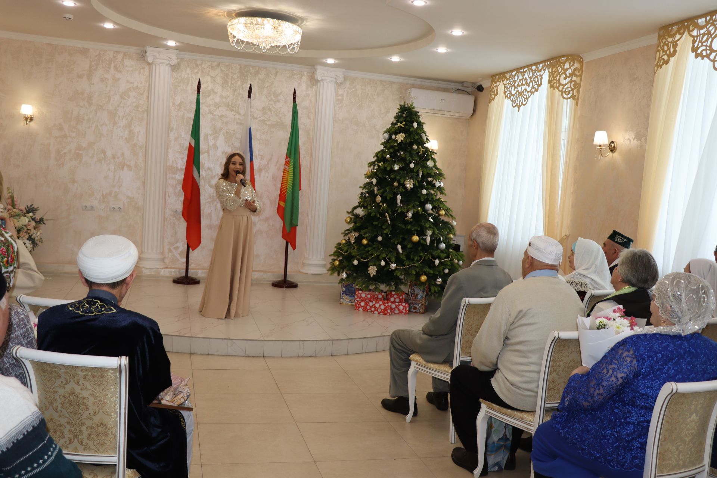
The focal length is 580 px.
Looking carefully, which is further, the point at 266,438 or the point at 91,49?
the point at 91,49

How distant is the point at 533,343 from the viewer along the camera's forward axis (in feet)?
9.84

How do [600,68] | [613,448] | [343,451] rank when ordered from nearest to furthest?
1. [613,448]
2. [343,451]
3. [600,68]

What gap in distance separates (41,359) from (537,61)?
6709 mm

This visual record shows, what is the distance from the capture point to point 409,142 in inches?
265

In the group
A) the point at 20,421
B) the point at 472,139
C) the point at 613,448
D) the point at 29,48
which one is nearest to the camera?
the point at 20,421

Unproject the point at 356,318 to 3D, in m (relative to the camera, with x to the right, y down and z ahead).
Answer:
(-0.02, 0.88, 6.43)

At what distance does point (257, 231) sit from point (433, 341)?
5.11 m

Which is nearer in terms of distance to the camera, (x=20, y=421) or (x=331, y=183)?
(x=20, y=421)

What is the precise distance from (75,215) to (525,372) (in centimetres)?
688

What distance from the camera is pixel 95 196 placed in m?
7.97

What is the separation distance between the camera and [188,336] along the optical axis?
522cm

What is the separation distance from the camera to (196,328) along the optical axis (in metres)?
5.47

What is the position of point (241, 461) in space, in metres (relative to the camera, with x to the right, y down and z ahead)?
(-0.66, 1.25, 3.27)

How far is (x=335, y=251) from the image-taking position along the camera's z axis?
22.8ft

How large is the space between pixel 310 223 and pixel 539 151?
3.34 m

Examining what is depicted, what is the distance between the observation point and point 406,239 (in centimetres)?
666

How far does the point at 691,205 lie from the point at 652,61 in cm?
160

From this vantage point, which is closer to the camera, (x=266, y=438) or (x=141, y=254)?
(x=266, y=438)

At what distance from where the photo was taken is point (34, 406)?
1210mm

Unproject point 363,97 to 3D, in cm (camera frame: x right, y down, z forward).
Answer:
(8, -210, 864)

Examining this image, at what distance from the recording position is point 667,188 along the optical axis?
5297 mm

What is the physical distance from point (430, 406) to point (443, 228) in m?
2.83
